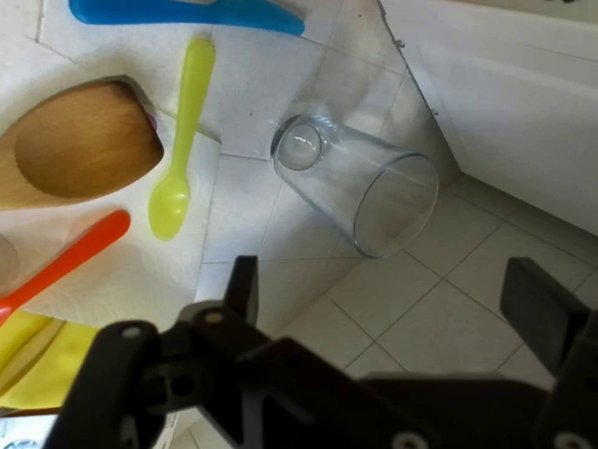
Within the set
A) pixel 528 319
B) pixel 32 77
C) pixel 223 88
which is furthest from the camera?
pixel 223 88

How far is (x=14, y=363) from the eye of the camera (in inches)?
13.02

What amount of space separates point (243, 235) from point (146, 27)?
204mm

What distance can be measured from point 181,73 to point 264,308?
0.278 metres

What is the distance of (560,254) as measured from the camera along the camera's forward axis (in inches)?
19.57

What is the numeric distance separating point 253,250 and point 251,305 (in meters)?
0.329

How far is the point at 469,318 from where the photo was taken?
1.586 ft

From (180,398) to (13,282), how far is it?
249 millimetres

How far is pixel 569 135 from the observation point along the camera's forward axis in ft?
1.155

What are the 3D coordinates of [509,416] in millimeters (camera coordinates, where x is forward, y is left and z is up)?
(86, -39, -36)

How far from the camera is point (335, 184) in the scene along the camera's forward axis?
0.341 m

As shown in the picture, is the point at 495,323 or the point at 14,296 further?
the point at 495,323

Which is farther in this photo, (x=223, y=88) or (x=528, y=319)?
(x=223, y=88)

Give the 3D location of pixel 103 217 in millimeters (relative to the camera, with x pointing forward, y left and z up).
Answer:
(346, 149, 5)

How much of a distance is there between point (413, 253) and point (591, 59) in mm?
316

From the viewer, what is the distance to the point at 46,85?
28.5cm

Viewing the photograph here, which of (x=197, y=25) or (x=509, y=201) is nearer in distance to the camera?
(x=197, y=25)

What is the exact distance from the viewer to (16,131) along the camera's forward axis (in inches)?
10.84

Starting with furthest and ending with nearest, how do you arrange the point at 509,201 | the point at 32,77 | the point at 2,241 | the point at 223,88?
the point at 509,201, the point at 223,88, the point at 2,241, the point at 32,77

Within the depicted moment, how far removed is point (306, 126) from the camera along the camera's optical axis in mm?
409

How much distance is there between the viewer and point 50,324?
33.9cm

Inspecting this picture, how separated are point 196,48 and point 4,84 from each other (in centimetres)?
12.3

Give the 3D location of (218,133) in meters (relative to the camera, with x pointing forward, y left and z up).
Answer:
(0.373, 0.066, 0.074)
